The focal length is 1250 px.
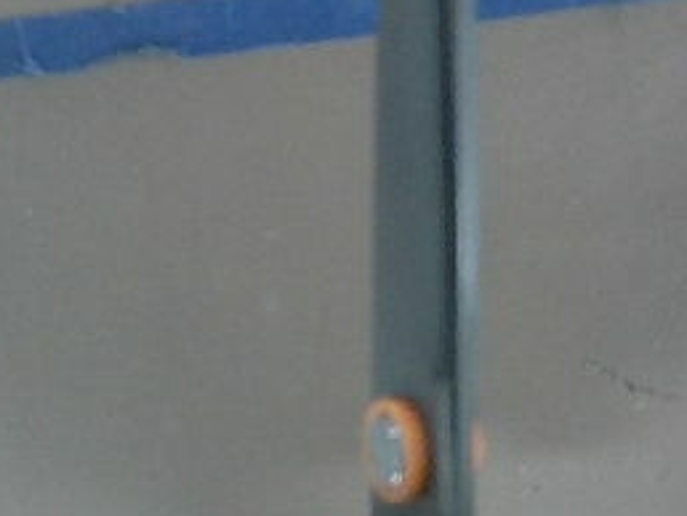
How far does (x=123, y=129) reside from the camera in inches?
8.34

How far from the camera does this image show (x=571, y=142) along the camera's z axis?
0.208 m

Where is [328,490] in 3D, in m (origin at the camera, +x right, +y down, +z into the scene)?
(-0.003, 0.041, 0.221)

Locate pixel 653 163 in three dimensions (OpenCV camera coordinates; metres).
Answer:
(0.051, -0.016, 0.208)

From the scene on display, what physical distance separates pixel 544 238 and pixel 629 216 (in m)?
0.014

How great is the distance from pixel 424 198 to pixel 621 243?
0.279 ft

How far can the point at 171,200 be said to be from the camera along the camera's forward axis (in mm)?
214

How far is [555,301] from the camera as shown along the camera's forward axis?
0.213m

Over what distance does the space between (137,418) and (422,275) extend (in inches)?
3.94

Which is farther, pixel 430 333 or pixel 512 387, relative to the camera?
pixel 512 387

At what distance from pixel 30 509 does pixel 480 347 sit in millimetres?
87

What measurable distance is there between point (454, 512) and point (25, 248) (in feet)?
0.368

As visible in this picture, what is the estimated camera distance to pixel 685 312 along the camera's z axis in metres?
0.212

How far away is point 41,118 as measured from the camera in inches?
8.36

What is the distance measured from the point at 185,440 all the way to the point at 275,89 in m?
0.064

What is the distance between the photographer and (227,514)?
22.3cm

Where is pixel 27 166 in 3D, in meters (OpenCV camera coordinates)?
(-0.055, -0.016, 0.214)

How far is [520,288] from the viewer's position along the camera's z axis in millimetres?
213

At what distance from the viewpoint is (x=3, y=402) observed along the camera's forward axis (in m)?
0.221

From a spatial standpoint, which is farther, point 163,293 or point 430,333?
point 163,293
